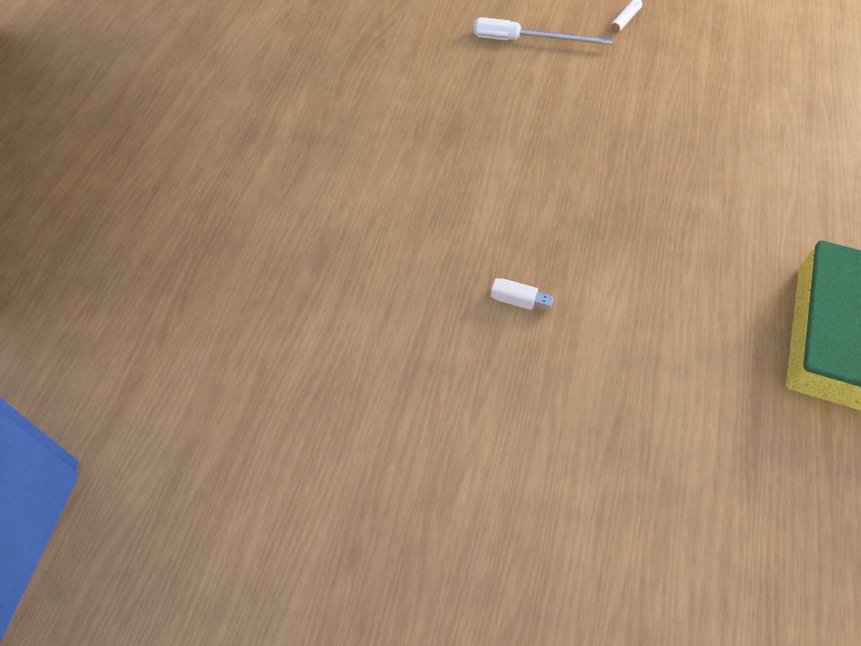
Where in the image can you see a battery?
(625, 16)

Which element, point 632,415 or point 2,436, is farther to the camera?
point 632,415

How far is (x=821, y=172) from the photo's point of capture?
0.557m

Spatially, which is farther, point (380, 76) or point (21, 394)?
point (380, 76)

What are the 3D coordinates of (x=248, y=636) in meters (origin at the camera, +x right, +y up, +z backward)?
(-0.099, -0.171, -0.384)

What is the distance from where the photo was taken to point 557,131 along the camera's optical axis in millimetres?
583

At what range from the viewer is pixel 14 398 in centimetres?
46.0

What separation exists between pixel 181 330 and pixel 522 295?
237 mm

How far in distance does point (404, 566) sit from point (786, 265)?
1.133ft

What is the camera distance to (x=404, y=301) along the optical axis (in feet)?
1.629

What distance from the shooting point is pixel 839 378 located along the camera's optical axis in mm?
429

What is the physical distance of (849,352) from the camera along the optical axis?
43.6 cm

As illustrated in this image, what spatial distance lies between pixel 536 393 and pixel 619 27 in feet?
1.241

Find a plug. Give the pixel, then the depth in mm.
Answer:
[520, 294], 483 mm

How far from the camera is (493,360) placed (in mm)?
471

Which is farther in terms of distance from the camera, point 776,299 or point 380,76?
point 380,76

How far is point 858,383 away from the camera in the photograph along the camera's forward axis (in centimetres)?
42.7

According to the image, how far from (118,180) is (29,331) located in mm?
142

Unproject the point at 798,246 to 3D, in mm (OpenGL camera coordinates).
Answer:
(272, 57, -519)
